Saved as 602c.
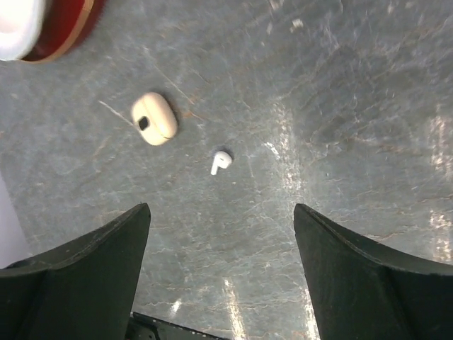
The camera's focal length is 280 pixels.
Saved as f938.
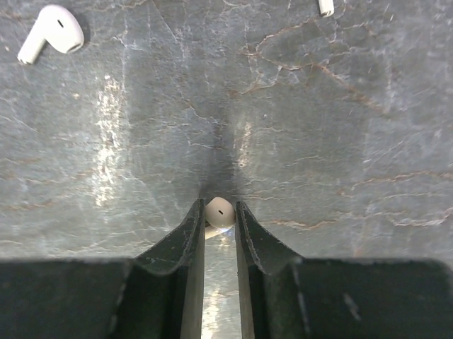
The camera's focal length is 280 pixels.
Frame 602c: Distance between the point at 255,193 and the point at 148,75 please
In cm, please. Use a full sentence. The point at 255,193 and the point at 148,75 sit about 17.3 cm from each other.
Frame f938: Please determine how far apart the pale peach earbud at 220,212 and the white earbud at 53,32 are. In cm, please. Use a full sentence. The white earbud at 53,32 lies at a distance from the pale peach earbud at 220,212 of about 11.1 cm.
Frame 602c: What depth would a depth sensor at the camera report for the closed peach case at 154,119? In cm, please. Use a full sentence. Along the camera's viewing axis, the closed peach case at 154,119 is 28.5 cm out.
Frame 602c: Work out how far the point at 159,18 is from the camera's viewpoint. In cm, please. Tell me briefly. The depth of the point at 159,18 is 27.6 cm.
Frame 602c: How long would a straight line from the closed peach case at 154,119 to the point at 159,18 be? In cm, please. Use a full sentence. The 3D distance between the closed peach case at 154,119 and the point at 159,18 comes to 10.0 cm.
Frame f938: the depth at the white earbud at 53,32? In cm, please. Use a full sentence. The camera is separated from the white earbud at 53,32 by 11.3 cm.
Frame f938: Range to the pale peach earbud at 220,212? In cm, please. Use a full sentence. The camera is separated from the pale peach earbud at 220,212 by 14.7 cm.
